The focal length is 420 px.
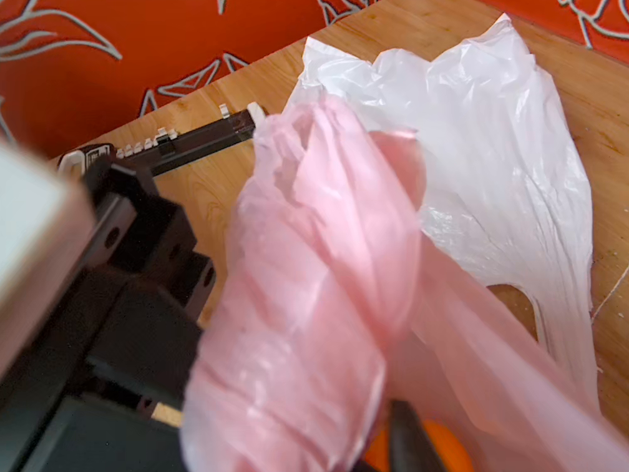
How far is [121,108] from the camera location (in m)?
0.648

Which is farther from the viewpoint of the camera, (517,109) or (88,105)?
(88,105)

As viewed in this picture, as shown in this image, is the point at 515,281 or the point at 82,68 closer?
the point at 515,281

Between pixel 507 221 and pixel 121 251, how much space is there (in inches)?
13.93

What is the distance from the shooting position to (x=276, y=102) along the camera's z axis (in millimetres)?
592

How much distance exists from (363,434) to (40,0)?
63.4 cm

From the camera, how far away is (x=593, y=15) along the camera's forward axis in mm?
550

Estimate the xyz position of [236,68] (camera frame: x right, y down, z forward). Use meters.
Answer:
(-0.134, -0.273, 0.710)

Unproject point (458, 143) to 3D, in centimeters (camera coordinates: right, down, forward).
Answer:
(15.8, -9.5, 44.4)

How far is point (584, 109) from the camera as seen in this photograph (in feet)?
1.597

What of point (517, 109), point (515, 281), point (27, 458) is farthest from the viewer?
point (517, 109)

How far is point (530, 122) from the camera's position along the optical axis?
15.36 inches

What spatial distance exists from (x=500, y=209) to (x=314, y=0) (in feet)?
1.678

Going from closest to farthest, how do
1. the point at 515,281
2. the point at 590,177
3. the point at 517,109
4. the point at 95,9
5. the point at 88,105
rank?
the point at 515,281 → the point at 517,109 → the point at 590,177 → the point at 95,9 → the point at 88,105

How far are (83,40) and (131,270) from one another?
22.70 inches

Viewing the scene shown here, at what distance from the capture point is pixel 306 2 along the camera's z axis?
0.698 metres

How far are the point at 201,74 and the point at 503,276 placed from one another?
0.551 m

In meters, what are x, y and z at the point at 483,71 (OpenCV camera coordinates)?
(0.185, -0.168, 0.432)

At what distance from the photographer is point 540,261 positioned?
0.353 meters

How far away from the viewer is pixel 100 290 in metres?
0.108

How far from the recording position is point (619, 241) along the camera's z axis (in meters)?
0.385

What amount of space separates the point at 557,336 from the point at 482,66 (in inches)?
10.57

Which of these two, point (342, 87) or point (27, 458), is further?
point (342, 87)
